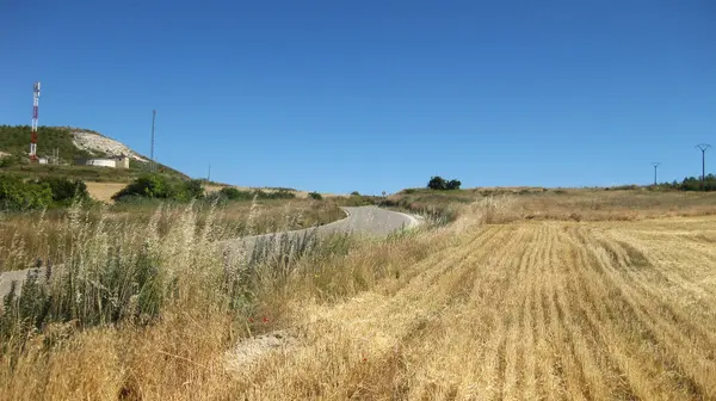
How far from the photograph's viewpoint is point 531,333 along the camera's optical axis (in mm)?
7289

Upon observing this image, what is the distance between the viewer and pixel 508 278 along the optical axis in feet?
40.5

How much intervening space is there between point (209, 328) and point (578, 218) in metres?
45.2

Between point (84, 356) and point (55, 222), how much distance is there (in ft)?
50.8

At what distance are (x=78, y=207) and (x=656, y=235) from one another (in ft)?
91.5

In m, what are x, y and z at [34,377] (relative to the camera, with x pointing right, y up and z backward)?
(-2.59, -1.42, -4.07)

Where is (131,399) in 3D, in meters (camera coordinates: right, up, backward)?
(-2.04, -1.79, -4.59)

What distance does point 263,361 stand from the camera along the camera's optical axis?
5.23 m

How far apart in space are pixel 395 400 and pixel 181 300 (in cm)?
307

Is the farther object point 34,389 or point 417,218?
point 417,218

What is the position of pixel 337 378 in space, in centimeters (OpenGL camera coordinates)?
(-20, -170, -486)

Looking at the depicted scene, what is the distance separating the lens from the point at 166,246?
685 centimetres

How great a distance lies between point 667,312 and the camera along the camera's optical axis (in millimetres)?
8734

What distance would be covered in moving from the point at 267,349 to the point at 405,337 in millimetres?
1991

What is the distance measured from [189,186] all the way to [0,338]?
171ft

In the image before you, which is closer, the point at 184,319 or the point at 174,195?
the point at 184,319

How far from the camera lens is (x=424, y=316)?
8.01 meters

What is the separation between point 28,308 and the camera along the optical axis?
5.55 meters

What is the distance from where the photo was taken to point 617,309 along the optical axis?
9070 millimetres

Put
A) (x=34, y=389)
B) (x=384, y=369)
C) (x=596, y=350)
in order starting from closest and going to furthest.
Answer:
(x=34, y=389) < (x=384, y=369) < (x=596, y=350)

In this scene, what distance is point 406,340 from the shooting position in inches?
265

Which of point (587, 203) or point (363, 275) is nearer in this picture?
point (363, 275)

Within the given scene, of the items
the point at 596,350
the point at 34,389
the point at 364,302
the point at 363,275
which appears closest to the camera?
the point at 34,389
